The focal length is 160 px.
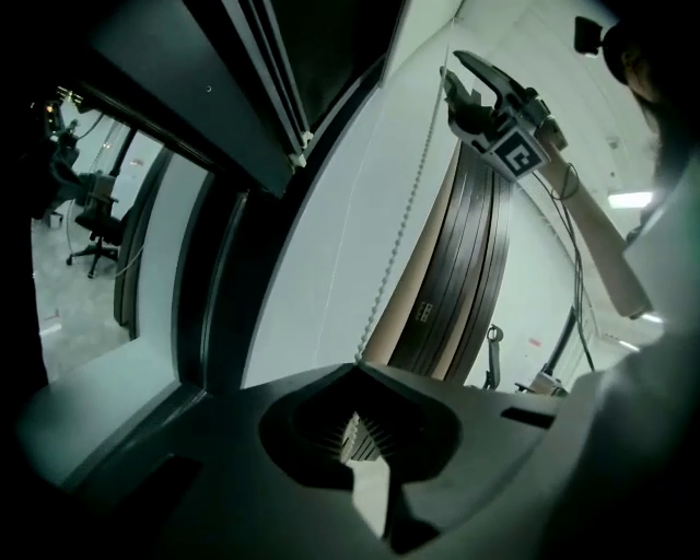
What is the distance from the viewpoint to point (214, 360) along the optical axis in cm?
33.5

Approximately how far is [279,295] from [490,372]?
193.5 cm

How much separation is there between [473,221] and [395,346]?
526 mm

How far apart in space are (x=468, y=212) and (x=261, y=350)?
2.555 ft

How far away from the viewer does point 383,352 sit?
1.438ft

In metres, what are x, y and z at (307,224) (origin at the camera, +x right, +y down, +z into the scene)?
(-0.089, -0.113, 0.317)

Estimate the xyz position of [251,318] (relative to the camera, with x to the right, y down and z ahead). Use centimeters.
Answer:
(-22.2, 8.4, 32.6)

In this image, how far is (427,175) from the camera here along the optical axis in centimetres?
32.1

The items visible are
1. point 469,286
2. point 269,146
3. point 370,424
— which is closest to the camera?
point 370,424

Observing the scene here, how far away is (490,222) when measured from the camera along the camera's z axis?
1.708 feet

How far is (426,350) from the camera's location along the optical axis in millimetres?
547

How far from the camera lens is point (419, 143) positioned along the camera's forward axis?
0.30 meters

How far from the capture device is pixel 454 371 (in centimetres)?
60.9

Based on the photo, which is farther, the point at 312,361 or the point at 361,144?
the point at 312,361

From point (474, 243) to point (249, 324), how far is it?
75.1cm

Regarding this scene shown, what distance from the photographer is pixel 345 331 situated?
1.199 ft

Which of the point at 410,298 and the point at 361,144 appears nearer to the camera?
the point at 361,144

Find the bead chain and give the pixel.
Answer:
[395,251]
